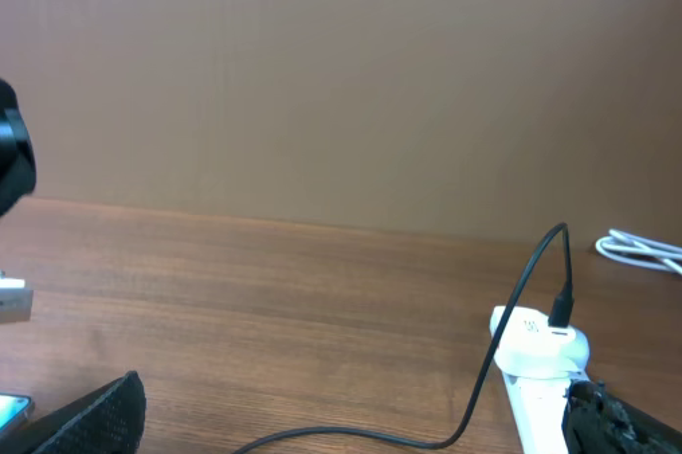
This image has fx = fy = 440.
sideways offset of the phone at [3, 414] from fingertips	Left: 10 inches
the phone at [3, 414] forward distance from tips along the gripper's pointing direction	6 inches
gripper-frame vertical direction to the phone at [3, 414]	Down
